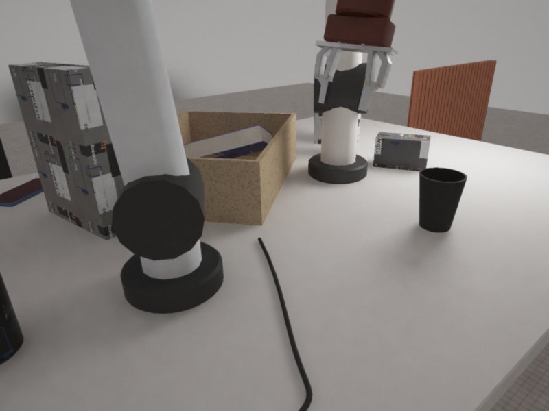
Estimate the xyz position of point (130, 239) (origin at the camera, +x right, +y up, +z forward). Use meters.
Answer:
(-0.166, -0.039, 0.461)

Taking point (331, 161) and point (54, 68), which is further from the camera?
point (331, 161)

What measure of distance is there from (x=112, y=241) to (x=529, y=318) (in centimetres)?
61.6

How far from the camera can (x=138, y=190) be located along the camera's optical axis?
1.442ft

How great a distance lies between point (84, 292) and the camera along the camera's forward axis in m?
0.545

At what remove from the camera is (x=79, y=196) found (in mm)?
681

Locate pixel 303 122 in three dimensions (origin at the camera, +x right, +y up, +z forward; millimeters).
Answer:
(106, 304, 1459)

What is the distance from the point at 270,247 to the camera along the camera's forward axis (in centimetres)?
64.5

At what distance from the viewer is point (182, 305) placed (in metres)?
0.498

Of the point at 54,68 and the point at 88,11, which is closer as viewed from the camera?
the point at 88,11

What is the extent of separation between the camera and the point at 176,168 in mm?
466

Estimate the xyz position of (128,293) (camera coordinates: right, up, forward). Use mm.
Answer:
(-184, -111, 505)

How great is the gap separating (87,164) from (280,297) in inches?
14.44

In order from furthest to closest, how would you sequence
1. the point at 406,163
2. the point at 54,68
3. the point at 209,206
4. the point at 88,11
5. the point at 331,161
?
the point at 406,163, the point at 331,161, the point at 209,206, the point at 54,68, the point at 88,11

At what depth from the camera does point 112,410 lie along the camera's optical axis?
377 millimetres

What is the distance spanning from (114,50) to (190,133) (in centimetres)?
70.4

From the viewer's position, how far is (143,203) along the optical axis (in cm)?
44.6

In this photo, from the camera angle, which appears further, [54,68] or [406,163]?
[406,163]

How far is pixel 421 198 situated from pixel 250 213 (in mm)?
293

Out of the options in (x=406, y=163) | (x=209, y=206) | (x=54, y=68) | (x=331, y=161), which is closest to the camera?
(x=54, y=68)

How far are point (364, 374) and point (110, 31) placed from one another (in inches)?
16.72

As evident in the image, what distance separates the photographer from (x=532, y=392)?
109.1 cm

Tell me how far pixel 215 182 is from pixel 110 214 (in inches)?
7.14
